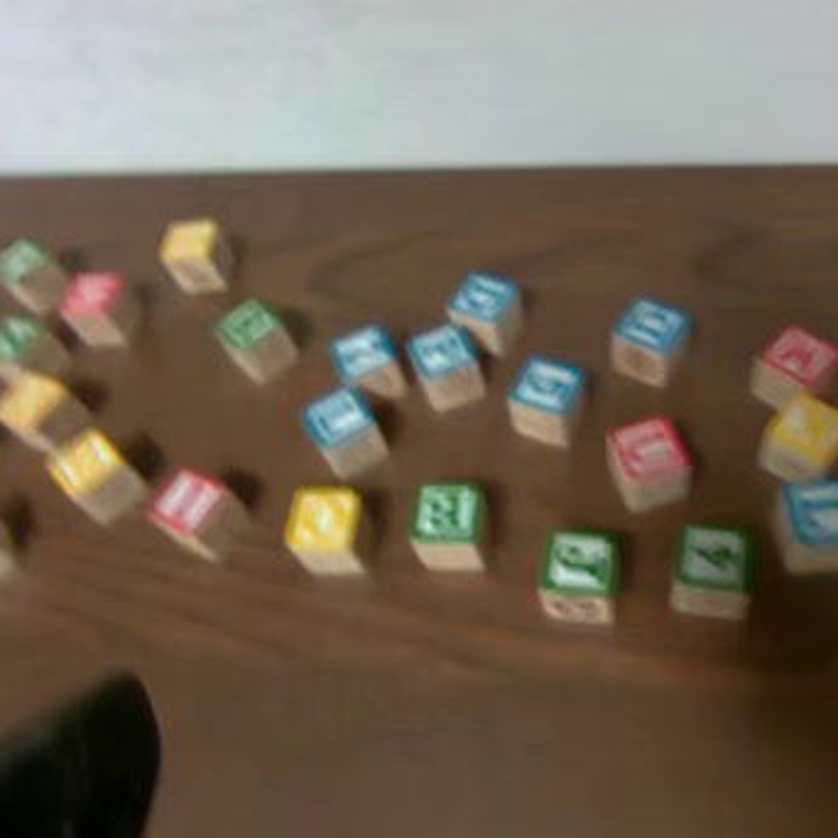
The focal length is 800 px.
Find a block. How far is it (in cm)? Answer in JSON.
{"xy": [550, 383], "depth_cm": 40.5}
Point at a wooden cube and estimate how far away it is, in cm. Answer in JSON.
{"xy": [96, 476], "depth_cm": 40.2}
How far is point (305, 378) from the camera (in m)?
0.463
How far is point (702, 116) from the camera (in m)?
0.503
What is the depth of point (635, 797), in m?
0.323
